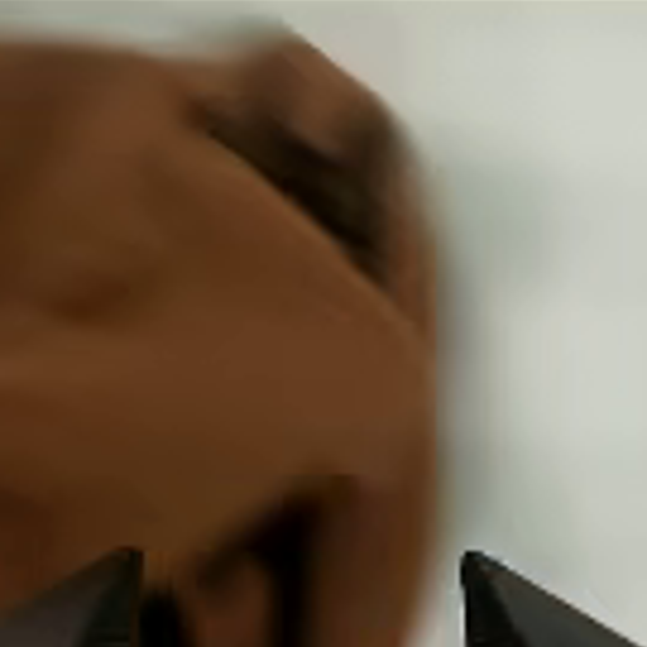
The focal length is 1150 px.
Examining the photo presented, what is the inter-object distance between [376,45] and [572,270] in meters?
0.093

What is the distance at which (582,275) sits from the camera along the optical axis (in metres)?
0.356

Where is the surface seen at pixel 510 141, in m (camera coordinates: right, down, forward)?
(0.057, -0.056, 0.360)

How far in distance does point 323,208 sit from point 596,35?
10.2cm

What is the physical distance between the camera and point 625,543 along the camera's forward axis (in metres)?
0.345

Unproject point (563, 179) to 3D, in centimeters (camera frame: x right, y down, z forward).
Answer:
(7.3, -4.4, 35.8)

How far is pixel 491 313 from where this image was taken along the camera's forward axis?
35.6 cm

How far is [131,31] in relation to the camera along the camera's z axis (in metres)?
0.370

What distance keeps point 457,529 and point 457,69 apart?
0.142m

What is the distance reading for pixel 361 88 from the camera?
0.355 m

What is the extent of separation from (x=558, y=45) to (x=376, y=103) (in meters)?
0.059

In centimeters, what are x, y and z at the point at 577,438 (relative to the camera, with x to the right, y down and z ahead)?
(7.8, 3.5, 35.2)

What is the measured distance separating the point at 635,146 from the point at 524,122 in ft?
0.113

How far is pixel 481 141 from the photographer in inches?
14.19

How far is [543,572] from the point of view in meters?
0.347

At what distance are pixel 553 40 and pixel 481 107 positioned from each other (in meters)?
0.030

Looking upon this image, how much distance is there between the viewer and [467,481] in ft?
1.152

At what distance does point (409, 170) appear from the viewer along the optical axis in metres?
0.349
